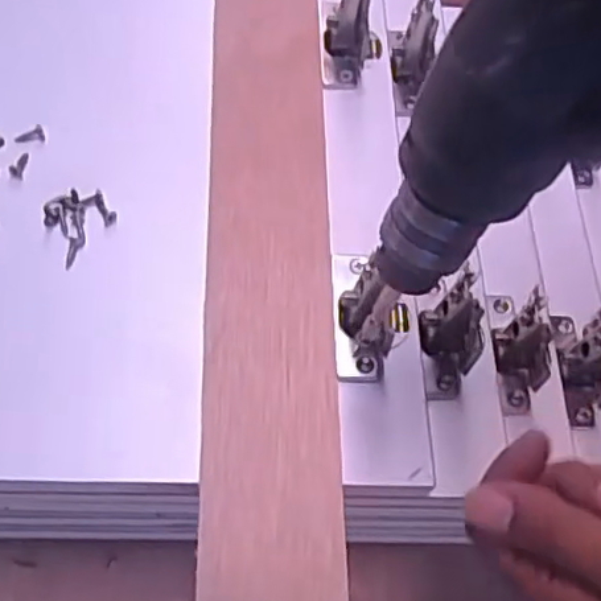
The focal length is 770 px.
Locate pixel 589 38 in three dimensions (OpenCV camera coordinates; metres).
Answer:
(0.072, -0.065, 0.193)

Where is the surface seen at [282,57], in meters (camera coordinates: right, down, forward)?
(-0.011, -0.137, 0.430)

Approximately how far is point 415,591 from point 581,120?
0.290 meters

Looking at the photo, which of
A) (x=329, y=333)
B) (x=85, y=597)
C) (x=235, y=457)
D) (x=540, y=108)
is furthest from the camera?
(x=85, y=597)

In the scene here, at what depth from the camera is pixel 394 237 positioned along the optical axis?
0.860ft

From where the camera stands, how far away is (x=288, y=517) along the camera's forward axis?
314 mm

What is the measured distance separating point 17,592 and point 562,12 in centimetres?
37.6

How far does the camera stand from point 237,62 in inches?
16.81

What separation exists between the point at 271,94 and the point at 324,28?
60 mm

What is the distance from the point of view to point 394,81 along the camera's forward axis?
45.4 cm

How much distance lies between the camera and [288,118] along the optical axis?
406mm

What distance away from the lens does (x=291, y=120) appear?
406 mm

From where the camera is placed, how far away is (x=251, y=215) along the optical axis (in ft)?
1.226

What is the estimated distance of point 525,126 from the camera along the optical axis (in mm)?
210

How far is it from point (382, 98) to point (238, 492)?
0.238 m

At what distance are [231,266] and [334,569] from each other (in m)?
0.142

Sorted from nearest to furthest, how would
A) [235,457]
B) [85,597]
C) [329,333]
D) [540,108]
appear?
[540,108]
[235,457]
[329,333]
[85,597]

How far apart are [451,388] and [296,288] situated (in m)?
0.090

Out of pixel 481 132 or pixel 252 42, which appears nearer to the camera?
pixel 481 132

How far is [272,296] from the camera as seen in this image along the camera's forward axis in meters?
0.360

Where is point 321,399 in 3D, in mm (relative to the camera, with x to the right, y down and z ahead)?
(9, 43, 340)

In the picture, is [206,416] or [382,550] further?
[382,550]

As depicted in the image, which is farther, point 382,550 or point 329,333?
point 382,550
